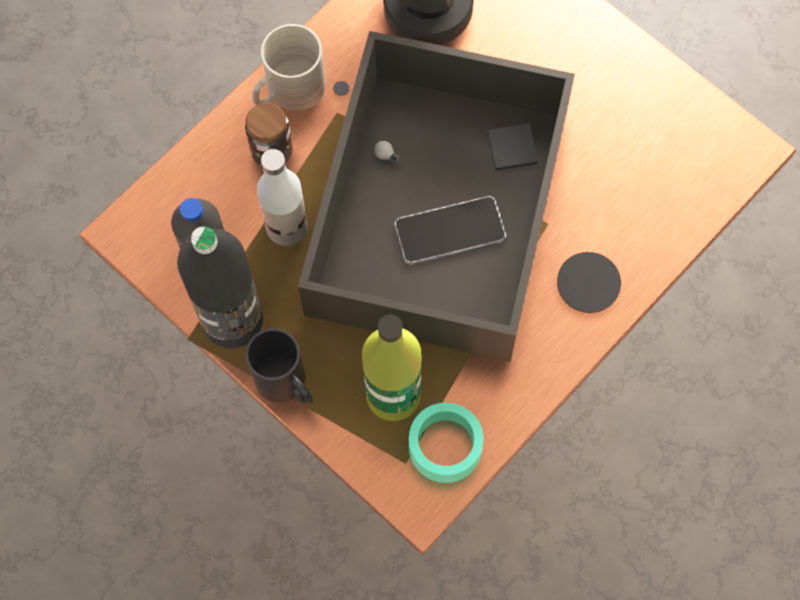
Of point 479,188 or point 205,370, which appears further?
point 205,370

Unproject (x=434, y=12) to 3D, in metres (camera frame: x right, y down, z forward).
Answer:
(0.050, -0.417, 2.211)

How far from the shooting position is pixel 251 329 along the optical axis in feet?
6.93

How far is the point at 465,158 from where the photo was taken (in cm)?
223.8

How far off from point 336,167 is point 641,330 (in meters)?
0.94

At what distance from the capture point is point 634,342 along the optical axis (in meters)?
2.83

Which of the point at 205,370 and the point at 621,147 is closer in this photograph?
the point at 621,147

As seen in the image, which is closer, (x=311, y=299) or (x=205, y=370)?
(x=311, y=299)

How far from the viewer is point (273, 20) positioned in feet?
10.04

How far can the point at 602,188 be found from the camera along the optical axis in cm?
222.5

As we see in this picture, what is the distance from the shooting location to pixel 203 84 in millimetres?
3015

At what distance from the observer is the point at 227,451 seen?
2767 millimetres

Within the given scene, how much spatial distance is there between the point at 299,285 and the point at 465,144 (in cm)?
36.9

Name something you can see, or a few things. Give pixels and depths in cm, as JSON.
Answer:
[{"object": "mug", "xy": [277, 361], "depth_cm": 213.6}, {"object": "tile", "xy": [512, 146], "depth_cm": 223.4}]

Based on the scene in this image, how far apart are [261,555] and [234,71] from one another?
0.96 m

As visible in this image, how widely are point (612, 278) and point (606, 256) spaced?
1.42 inches

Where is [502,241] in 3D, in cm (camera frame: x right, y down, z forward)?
(14.7, -8.4, 219.0)

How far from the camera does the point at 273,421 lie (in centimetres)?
278.5
